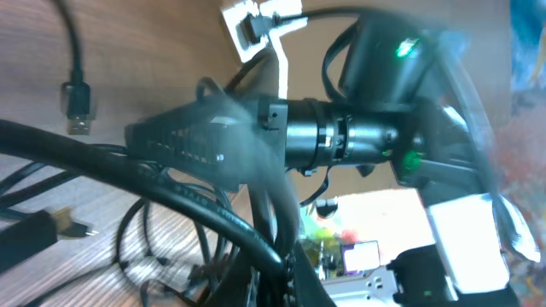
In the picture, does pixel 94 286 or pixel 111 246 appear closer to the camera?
pixel 94 286

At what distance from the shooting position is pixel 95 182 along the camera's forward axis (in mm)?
338

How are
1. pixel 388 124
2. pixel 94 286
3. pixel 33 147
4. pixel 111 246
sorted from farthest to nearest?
pixel 111 246, pixel 94 286, pixel 388 124, pixel 33 147

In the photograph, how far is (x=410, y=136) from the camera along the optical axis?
0.211m

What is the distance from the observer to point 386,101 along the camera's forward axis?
19.5 cm

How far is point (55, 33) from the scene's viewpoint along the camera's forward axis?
31.5cm

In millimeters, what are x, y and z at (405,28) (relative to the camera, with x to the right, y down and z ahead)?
(81, -78, 169)

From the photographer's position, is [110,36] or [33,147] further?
[110,36]

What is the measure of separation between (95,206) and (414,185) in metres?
0.350

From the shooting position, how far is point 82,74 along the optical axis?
34.2 cm

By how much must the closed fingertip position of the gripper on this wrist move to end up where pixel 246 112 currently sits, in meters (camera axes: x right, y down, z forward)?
(-0.016, -0.059, 0.076)

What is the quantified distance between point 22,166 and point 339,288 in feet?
1.383

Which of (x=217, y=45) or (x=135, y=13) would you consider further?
(x=217, y=45)

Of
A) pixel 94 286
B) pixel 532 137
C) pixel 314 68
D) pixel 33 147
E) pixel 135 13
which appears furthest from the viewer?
pixel 532 137

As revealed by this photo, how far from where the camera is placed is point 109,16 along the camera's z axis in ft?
1.311

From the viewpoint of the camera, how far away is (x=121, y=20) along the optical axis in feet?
1.383

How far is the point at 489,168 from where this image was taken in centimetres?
21.1

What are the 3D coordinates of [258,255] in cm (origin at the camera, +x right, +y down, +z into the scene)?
(-0.4, 2.8, 7.6)

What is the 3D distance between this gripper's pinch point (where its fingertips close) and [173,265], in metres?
0.431

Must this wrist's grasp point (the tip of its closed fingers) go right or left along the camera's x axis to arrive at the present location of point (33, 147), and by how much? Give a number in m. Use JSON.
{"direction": "left", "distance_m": 0.057}

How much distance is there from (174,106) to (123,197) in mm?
216

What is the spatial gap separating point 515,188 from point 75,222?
295.7 centimetres

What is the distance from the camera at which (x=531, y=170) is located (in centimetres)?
219.2

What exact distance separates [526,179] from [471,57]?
2.120 meters

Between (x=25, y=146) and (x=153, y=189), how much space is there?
0.100 feet

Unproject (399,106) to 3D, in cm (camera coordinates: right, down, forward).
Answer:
(9.1, -3.5, 20.0)

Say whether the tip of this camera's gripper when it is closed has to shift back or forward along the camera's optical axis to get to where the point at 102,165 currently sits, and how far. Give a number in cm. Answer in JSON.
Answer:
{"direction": "back", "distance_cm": 2.3}
